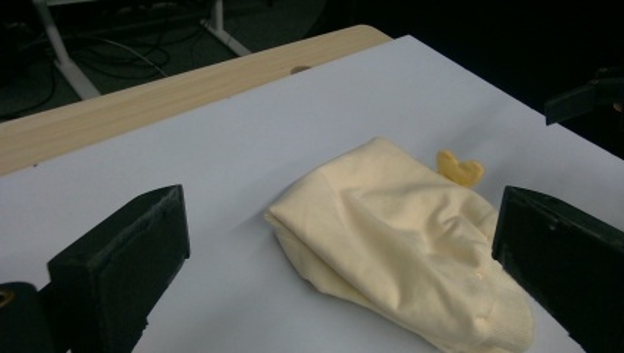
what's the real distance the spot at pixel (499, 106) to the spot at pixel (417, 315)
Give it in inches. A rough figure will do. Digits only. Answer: 17
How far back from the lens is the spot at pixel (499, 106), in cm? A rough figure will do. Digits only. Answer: 50
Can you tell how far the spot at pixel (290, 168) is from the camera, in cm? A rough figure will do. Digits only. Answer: 34
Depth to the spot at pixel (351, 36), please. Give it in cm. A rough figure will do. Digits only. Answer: 61
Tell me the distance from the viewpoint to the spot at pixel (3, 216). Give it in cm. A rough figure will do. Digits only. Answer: 25
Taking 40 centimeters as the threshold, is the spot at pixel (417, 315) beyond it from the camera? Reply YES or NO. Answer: NO
